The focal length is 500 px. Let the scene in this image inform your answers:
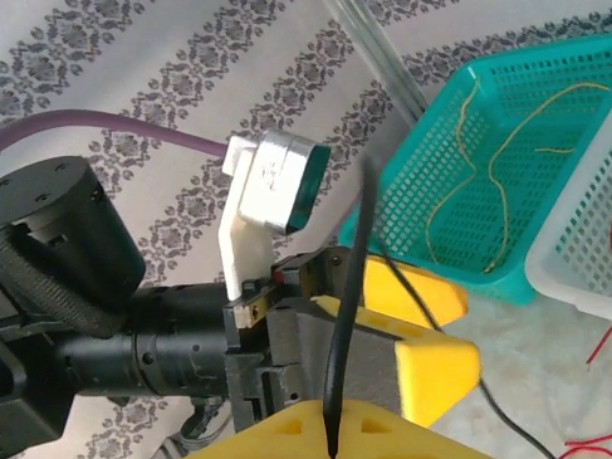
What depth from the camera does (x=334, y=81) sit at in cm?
86.4

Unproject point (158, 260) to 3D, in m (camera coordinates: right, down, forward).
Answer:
(-0.218, 0.047, 0.741)

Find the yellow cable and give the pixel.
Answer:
[490, 166]

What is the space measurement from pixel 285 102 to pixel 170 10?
0.219 metres

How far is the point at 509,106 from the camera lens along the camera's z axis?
711 millimetres

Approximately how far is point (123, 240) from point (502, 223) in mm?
506

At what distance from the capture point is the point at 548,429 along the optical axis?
426 mm

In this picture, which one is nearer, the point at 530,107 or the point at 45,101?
the point at 45,101

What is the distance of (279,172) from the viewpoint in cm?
20.7

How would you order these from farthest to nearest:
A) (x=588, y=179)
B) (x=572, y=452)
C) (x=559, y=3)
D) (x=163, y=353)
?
(x=559, y=3)
(x=588, y=179)
(x=572, y=452)
(x=163, y=353)

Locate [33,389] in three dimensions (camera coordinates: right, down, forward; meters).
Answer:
(-0.127, 0.075, 0.232)

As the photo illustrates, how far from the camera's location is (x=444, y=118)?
698 millimetres

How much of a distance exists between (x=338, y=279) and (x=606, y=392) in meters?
0.302

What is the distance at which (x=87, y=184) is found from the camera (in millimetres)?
210

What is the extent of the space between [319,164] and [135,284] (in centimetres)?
10.2

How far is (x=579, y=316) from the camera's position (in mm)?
474

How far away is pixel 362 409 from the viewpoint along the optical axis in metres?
0.085

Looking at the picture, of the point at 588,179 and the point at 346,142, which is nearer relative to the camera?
the point at 588,179
